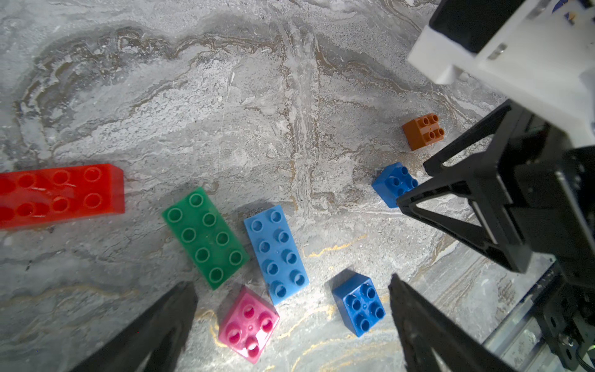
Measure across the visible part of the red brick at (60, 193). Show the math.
Real size ≈ 3.2 cm
Edge pixels: (58, 167), (63, 221)
Size in the image = √((63 − 58)² + (221 − 167)²) = 54 px
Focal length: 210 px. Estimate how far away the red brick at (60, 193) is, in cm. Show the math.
Distance from the camera = focal length × real size / size in the image = 210 × 3.2 / 54 = 12.4 cm
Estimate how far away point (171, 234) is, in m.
0.161
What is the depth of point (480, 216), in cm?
12.6
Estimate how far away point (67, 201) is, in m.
0.128
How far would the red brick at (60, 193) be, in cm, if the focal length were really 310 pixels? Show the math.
Distance from the camera = focal length × real size / size in the image = 310 × 3.2 / 54 = 18.4 cm
